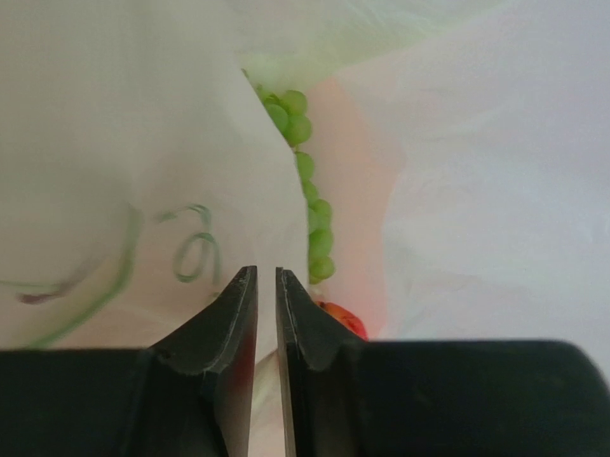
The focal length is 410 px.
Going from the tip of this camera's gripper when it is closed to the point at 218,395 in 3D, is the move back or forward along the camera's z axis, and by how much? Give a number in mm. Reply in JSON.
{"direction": "back", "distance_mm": 95}

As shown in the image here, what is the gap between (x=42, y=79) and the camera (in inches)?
7.28

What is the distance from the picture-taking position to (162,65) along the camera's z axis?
22.1 cm

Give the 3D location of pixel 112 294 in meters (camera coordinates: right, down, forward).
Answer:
(-0.111, 0.038, 0.226)

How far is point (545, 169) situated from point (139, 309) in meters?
0.351

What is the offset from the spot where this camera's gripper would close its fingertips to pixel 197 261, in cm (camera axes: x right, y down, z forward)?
(-5.4, 0.4, 10.4)

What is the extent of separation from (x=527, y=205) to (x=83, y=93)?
0.360 metres

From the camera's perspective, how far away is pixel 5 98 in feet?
0.578

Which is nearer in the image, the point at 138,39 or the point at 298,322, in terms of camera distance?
the point at 298,322

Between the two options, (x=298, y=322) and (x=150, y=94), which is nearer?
(x=298, y=322)

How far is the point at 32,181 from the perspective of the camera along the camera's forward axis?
19.0 centimetres

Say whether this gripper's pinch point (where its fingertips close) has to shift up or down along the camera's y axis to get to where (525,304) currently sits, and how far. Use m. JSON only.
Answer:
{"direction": "down", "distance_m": 0.055}

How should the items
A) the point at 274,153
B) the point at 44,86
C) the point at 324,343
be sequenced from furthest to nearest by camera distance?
the point at 274,153 → the point at 44,86 → the point at 324,343

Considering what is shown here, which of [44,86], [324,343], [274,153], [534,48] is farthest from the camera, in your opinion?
[534,48]

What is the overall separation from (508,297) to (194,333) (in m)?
0.378

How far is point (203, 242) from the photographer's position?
0.253 metres

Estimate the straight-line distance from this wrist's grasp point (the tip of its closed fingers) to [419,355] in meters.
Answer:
0.117

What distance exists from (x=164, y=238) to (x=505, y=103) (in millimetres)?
294

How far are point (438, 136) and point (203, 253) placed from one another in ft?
0.713

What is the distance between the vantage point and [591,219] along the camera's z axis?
1.293 ft

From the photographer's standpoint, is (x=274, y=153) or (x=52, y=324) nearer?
(x=52, y=324)

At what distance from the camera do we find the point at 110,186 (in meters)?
0.214

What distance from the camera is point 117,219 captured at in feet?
0.731

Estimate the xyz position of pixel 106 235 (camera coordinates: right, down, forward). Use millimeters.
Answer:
(-111, 4, 219)

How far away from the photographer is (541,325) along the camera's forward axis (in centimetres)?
40.7

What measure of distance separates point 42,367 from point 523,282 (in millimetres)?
427

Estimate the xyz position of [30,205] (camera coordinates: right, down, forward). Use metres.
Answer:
(-0.136, -0.012, 0.191)
